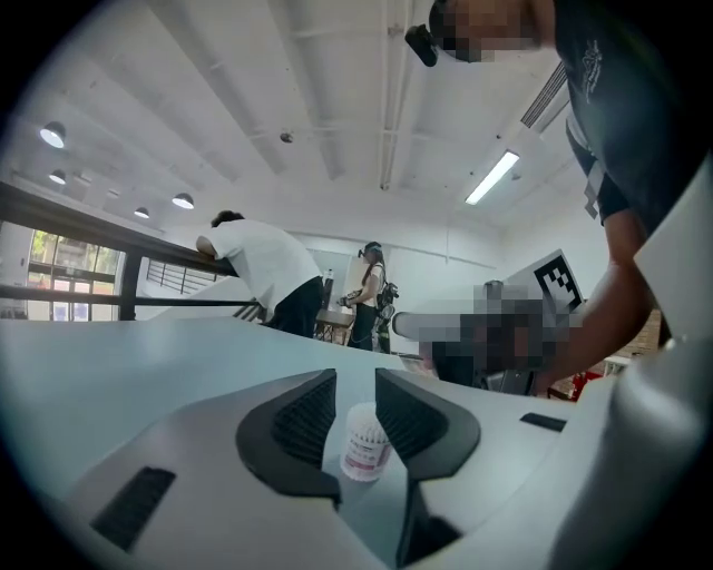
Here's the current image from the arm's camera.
What's the distance to the point at x=204, y=257 from the camera position, in m? Number only.
=> 0.61
Estimate depth: the point at x=422, y=177. (in m) Number only.
=> 2.70
What's the 3D distance the point at x=260, y=313 to the point at x=408, y=184, in m? Number only.
=> 3.95
